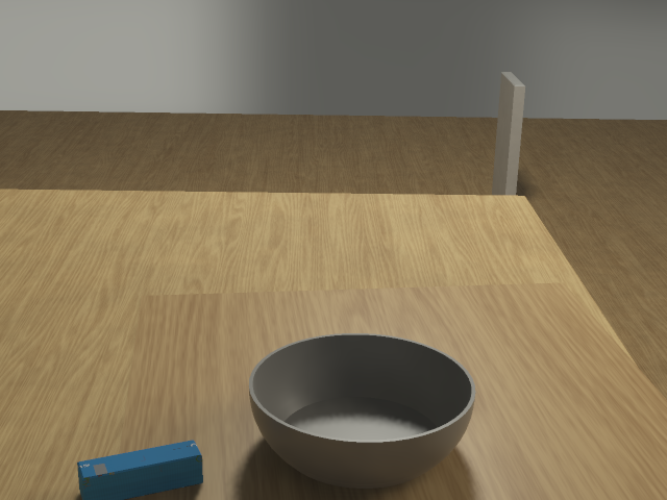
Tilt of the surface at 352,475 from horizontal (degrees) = 62
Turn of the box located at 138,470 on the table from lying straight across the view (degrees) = 22
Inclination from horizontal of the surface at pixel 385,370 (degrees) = 66
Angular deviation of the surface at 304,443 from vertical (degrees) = 5
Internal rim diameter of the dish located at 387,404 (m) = 0.132
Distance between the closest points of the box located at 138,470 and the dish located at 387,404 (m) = 0.037
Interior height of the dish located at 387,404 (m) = 0.039
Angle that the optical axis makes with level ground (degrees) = 21
